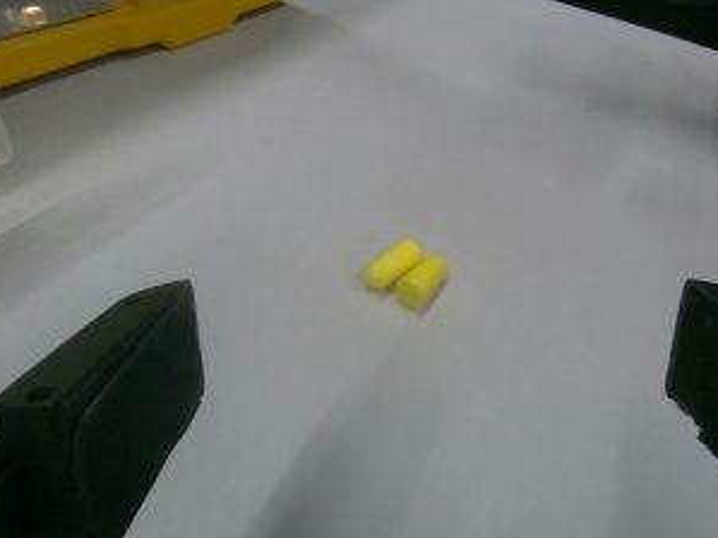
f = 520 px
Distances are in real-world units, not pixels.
- From the spot at (x=282, y=111), how far is the spot at (x=615, y=114)? Tell me briefly.
- 8.8 in or so.
- Need the closer of the spot at (x=632, y=200) and the spot at (x=649, y=440) to the camera. Tell me briefly.
- Closer: the spot at (x=649, y=440)
- closer to camera: the spot at (x=615, y=114) or the spot at (x=627, y=380)? Tell me briefly.
- Going with the spot at (x=627, y=380).
- Tell me the distance from the viewpoint to the spot at (x=282, y=111). Answer in a sentence.
- It's about 11.2 in away.
- How far does the camera sit from the spot at (x=529, y=488)? Tell me briefly.
- Maybe 6.1 in.
